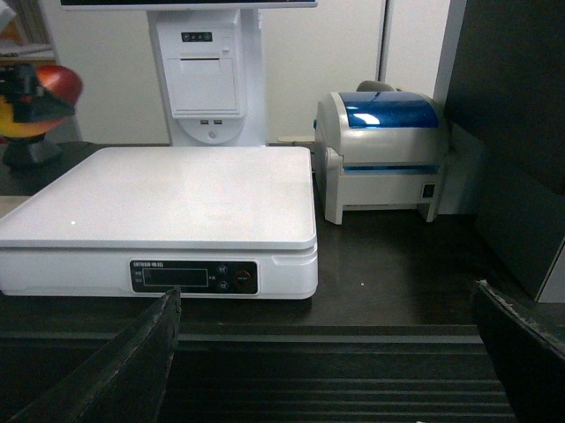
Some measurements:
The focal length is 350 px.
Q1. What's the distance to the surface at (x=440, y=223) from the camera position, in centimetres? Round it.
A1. 54 cm.

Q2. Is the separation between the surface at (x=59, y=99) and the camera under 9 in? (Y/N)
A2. N.

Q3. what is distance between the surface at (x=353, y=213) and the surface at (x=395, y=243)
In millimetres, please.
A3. 95 mm.

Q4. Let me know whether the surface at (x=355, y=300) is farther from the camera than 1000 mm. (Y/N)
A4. N.

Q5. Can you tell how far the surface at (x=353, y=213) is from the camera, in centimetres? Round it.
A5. 57 cm.

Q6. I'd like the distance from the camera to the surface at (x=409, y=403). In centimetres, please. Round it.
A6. 42 cm.

